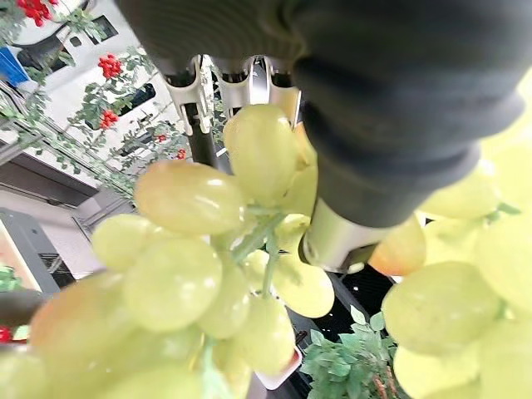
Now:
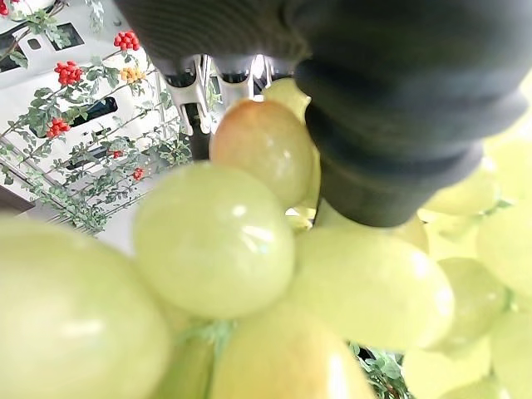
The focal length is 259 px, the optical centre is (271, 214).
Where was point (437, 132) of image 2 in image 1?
on the gripper
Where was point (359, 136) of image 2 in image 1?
on the gripper
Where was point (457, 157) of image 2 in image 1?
on the gripper
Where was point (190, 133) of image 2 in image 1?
on the gripper
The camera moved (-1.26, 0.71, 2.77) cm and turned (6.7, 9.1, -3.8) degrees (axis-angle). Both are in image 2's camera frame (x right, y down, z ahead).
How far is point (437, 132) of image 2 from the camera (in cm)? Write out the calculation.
Same point in image 1: it moves with the camera, so can't triangulate
Estimated depth ≈ 5.2 cm
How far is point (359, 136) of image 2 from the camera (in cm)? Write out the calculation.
Same point in image 1: it moves with the camera, so can't triangulate
Estimated depth ≈ 5.7 cm
